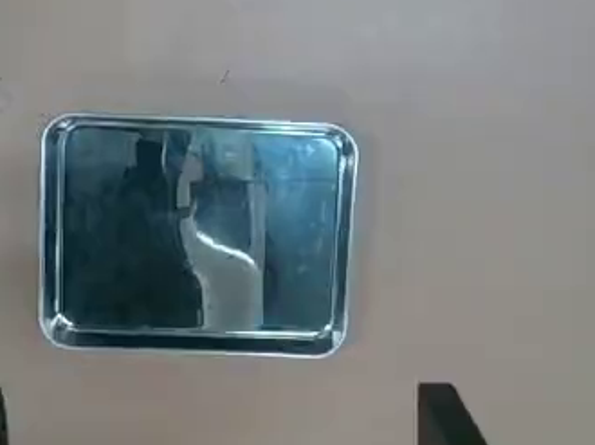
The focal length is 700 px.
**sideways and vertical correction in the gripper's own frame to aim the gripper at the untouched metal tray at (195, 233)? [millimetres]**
Go 46 millimetres left and 73 millimetres down.

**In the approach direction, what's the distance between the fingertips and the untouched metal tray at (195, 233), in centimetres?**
Still 44.1 centimetres.

